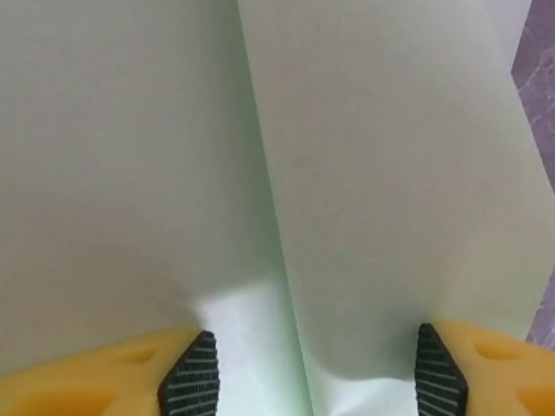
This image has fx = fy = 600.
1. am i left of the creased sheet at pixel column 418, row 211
Yes.
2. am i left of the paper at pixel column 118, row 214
No.
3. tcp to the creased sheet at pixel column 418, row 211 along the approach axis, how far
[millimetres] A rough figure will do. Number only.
17
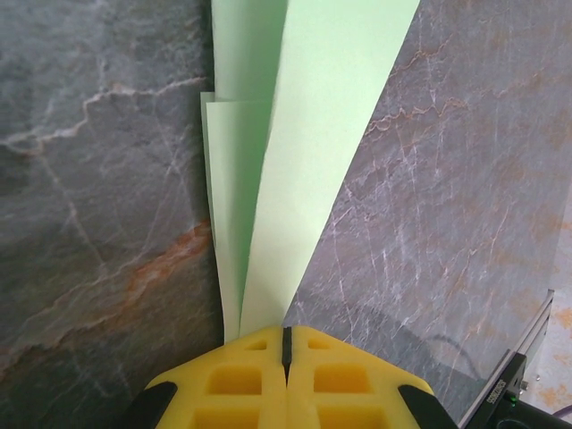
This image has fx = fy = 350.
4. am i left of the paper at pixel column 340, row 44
Yes.
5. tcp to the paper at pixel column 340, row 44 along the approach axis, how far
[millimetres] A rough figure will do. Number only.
17
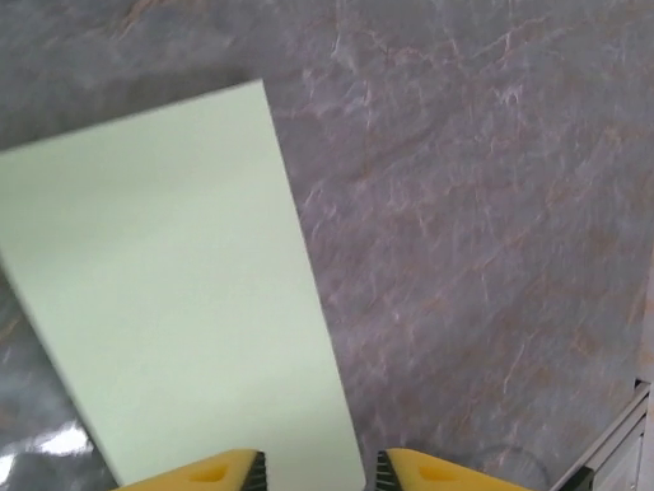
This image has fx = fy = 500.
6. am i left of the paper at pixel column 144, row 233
No.
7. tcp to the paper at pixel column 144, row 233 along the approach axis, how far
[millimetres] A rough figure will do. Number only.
78
